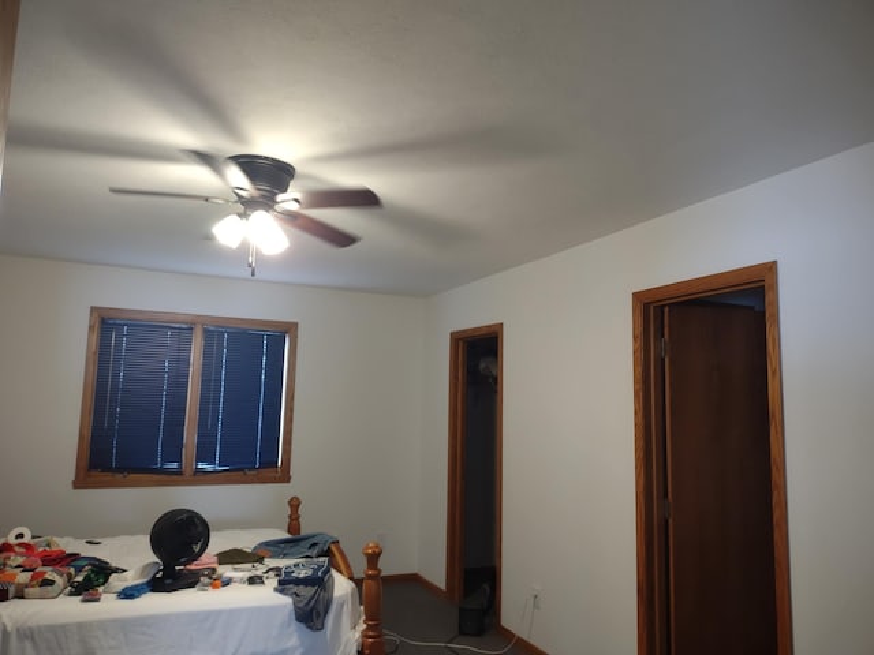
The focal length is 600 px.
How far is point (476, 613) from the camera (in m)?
4.180
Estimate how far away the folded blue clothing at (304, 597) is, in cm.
286.5
